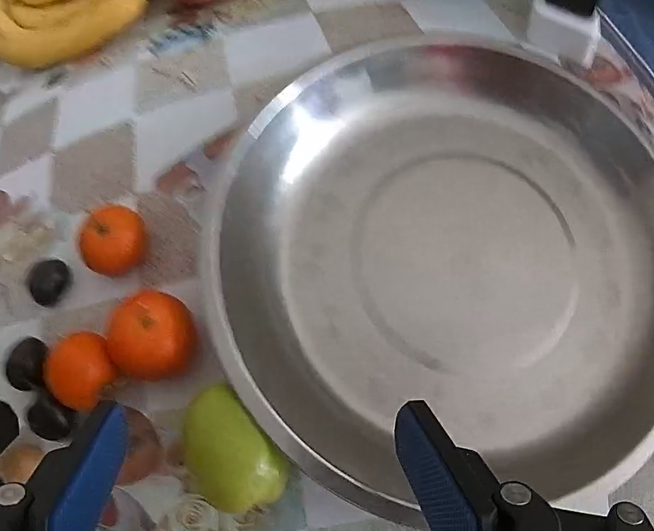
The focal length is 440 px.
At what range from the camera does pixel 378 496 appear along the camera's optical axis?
0.131 metres

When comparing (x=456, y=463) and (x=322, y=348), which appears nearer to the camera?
(x=456, y=463)

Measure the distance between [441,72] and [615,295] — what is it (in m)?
0.146

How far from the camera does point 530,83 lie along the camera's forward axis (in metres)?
0.209

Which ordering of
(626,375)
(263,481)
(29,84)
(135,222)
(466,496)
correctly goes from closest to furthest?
(466,496), (263,481), (626,375), (135,222), (29,84)

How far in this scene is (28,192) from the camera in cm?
24.4

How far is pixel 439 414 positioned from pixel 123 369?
134 millimetres

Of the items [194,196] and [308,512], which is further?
[194,196]

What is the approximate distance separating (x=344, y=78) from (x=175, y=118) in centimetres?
10.7

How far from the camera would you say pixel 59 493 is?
0.064 metres

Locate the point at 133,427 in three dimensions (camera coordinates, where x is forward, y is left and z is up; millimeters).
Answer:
(178, 89, -76)

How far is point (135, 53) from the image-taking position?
0.283m

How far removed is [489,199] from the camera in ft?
0.679

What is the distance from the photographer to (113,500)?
163 mm

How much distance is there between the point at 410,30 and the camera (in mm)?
264

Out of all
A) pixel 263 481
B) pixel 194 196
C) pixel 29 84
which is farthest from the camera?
pixel 29 84

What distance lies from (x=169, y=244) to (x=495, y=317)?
16.3cm

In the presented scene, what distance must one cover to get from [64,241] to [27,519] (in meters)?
0.206

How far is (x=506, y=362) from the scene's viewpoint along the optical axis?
0.572ft

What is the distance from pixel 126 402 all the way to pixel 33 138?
0.220 metres

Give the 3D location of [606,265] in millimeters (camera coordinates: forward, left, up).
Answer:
(186, -141, 3)

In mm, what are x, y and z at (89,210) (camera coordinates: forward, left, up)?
(230, 139, 35)

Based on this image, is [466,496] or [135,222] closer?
[466,496]
